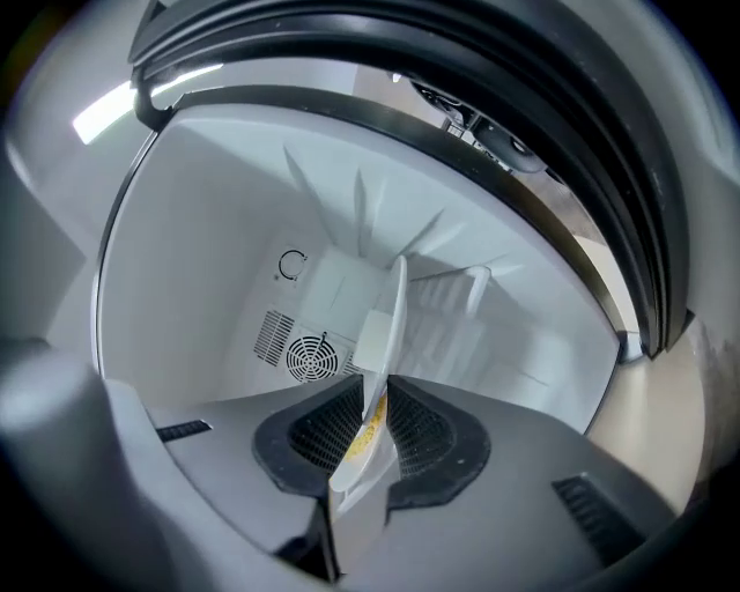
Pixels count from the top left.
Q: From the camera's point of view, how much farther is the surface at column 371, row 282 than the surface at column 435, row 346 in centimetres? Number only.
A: 14.6
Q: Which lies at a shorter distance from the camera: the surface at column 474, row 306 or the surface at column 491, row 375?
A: surface at column 474, row 306
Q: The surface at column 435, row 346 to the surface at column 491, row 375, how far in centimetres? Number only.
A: 18.5
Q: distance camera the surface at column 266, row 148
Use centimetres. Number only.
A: 6.9
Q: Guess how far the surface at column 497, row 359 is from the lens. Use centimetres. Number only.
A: 21.4
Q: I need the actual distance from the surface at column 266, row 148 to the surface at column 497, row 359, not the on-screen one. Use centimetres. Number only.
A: 33.0
